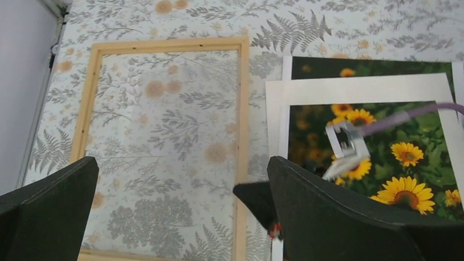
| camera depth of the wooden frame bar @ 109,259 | 0.51 m |
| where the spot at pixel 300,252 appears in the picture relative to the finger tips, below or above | below |
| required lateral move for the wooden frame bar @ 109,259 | left |
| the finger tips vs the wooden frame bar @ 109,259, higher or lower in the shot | higher |
